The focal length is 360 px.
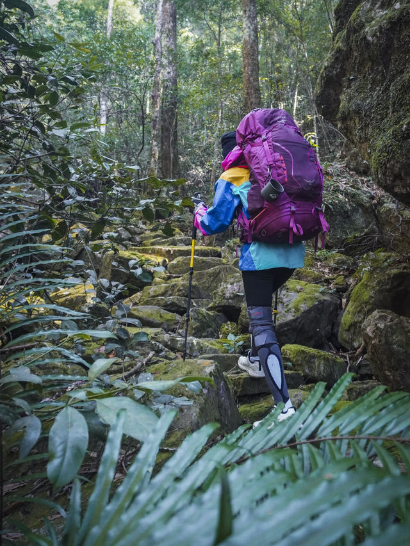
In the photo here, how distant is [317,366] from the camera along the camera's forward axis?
3.75 m

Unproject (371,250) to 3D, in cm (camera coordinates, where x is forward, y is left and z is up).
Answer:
(640, -295, 40)

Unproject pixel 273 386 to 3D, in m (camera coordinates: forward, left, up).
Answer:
(2.56, -0.49, -0.80)

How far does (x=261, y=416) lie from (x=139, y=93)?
542 inches

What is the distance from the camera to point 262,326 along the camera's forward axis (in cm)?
280

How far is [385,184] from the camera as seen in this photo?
3309mm

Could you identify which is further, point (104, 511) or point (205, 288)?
point (205, 288)

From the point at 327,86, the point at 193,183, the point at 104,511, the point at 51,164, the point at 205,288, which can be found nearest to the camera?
the point at 104,511

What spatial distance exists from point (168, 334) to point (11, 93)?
2700 millimetres

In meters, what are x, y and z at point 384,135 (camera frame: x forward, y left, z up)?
(3.21, -1.59, 1.22)

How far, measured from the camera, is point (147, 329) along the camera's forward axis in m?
3.97

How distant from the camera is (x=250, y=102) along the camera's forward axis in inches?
305

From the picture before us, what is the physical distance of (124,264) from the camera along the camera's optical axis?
20.5 ft

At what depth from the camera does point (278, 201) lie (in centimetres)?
256

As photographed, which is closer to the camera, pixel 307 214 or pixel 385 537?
pixel 385 537

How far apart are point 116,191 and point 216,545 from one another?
2.14 m

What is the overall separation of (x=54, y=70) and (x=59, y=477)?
2463 mm

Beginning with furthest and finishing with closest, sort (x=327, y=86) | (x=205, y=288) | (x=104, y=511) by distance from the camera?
(x=205, y=288) → (x=327, y=86) → (x=104, y=511)

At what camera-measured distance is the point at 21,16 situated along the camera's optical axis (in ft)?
7.62

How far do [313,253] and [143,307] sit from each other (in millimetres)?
3571

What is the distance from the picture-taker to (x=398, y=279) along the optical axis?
4250 mm

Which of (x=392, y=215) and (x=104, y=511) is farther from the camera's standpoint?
(x=392, y=215)

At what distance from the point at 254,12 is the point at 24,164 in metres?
7.94
